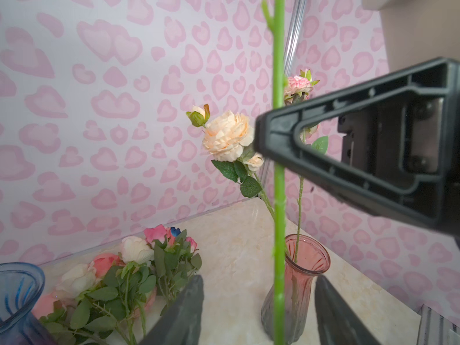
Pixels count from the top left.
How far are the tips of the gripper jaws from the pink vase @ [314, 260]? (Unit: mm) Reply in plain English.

Estimated at 354 millimetres.

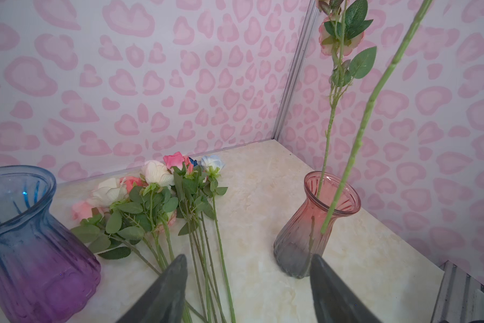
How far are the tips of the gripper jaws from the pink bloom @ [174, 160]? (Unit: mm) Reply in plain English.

Estimated at 418 millimetres.

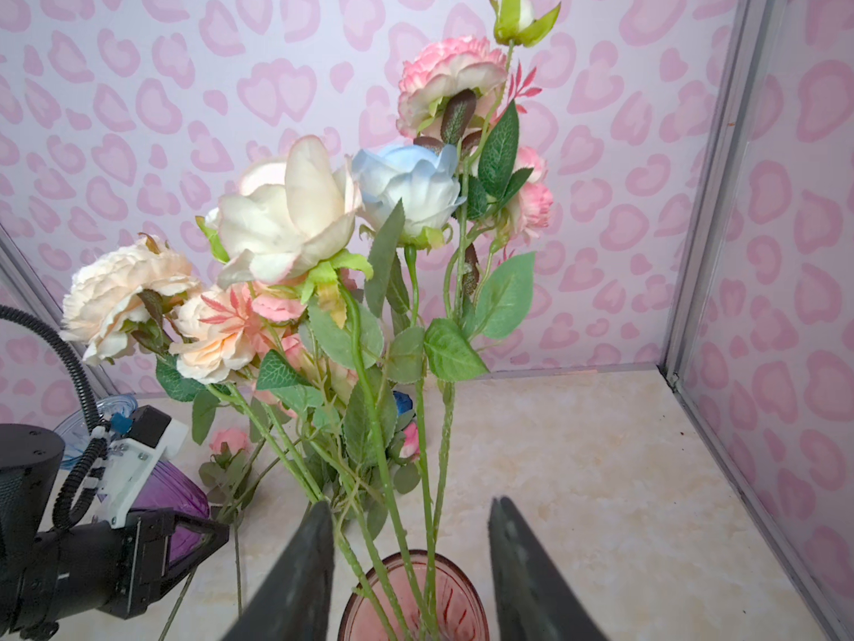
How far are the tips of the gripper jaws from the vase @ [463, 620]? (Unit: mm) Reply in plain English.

Estimated at 221 millimetres.

